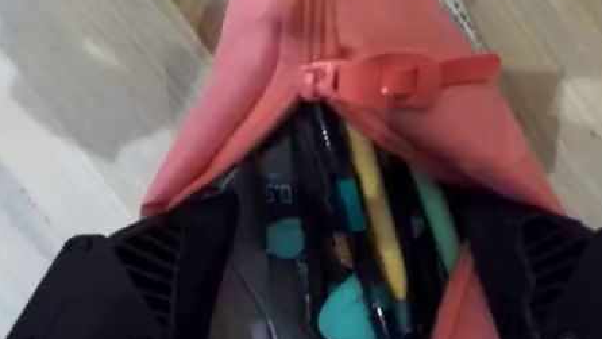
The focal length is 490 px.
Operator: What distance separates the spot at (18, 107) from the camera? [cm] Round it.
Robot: The spot at (18, 107) sits about 27 centimeters away.
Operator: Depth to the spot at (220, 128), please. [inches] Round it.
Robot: Close to 8 inches.
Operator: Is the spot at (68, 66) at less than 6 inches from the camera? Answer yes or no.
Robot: no
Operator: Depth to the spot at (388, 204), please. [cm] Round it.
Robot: 21 centimeters.
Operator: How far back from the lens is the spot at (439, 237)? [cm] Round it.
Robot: I'd estimate 21 centimeters.
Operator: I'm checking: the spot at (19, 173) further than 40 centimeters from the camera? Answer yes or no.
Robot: no
